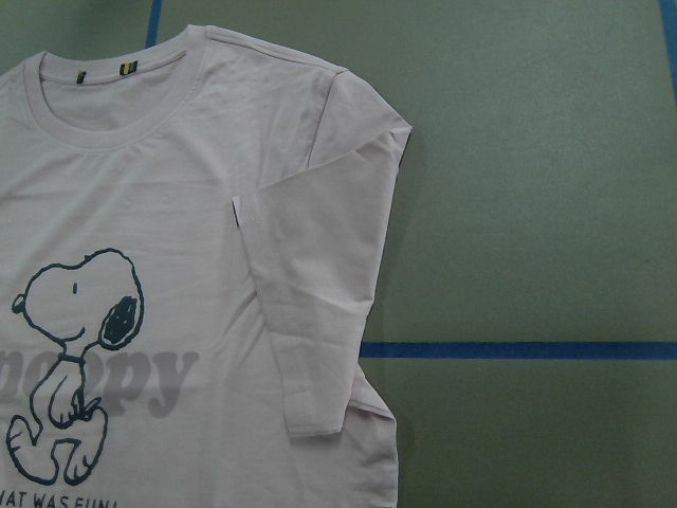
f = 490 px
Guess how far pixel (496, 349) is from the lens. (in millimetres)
About 298 mm
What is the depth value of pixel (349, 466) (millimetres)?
About 300 mm
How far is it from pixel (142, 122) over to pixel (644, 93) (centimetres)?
About 37.6 cm
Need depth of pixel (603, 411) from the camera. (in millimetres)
About 275 mm
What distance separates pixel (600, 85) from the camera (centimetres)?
About 32.5 cm
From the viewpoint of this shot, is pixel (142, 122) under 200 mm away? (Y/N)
N
